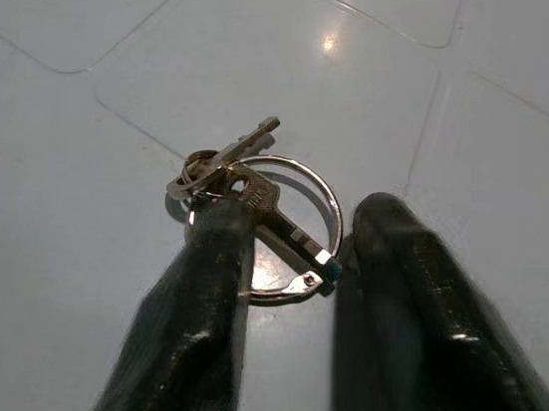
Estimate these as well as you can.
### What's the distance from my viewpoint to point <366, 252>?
Somewhere near 101 mm.

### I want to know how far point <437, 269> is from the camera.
Maybe 70 mm.

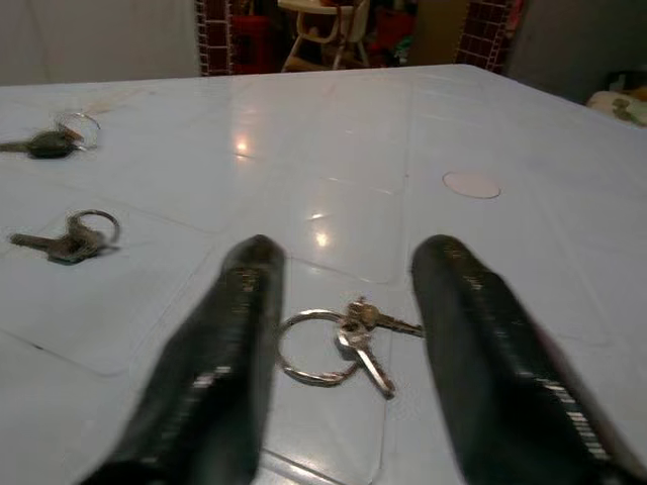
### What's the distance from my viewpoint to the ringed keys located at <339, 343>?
Somewhere near 194 mm.

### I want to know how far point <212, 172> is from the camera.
Maybe 330 mm.

